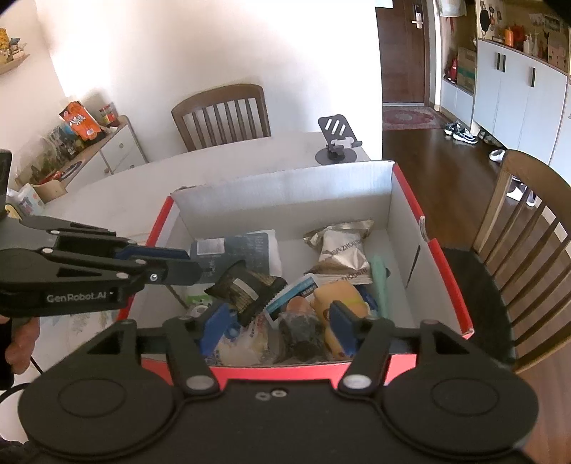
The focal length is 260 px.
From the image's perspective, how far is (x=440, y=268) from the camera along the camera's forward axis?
18.0 cm

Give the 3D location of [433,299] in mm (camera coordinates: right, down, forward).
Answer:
(131, 47, 196)

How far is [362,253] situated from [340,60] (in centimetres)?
109.8

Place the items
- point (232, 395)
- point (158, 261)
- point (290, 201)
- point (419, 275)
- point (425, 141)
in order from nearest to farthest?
point (232, 395) → point (158, 261) → point (419, 275) → point (290, 201) → point (425, 141)

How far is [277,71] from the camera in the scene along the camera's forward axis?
1022 mm

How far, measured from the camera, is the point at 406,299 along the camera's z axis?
27.3 cm

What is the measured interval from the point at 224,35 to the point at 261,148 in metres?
0.783

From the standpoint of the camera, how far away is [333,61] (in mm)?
972

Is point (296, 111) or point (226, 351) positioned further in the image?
point (296, 111)

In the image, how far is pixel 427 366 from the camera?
5.6 cm

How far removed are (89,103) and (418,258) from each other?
1.621 meters

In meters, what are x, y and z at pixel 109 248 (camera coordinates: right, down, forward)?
(-0.119, 0.003, 0.159)

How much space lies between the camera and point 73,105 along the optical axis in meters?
0.811

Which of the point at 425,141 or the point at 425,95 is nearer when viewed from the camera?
the point at 425,141

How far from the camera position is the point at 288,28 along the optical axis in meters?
0.864

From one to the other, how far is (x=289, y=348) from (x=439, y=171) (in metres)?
1.910

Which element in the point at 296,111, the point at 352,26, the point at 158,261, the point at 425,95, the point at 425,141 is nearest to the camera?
the point at 158,261

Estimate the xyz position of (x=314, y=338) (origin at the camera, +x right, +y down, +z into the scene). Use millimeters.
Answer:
(31, 84, 224)

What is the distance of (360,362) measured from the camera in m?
0.064

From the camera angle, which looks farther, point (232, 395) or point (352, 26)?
point (352, 26)

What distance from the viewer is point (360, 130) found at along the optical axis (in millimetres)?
1224

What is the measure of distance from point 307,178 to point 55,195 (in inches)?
39.40

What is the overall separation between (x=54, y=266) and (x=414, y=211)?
0.894 feet
